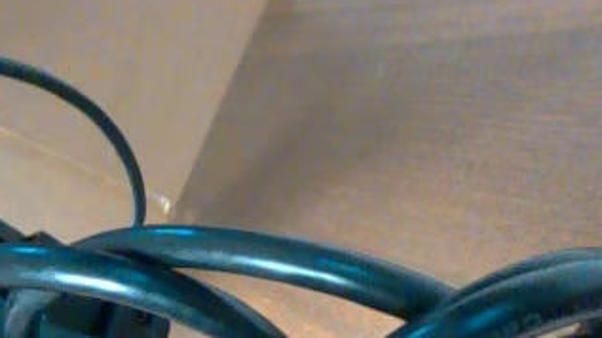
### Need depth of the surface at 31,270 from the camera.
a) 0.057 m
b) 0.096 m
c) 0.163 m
b

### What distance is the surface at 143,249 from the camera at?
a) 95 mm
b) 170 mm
a

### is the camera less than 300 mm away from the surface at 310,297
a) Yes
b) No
b

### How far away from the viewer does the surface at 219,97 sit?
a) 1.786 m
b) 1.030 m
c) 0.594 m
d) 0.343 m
b

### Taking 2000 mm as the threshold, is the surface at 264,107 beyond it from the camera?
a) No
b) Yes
a

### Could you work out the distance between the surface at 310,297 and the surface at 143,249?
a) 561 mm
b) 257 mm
a

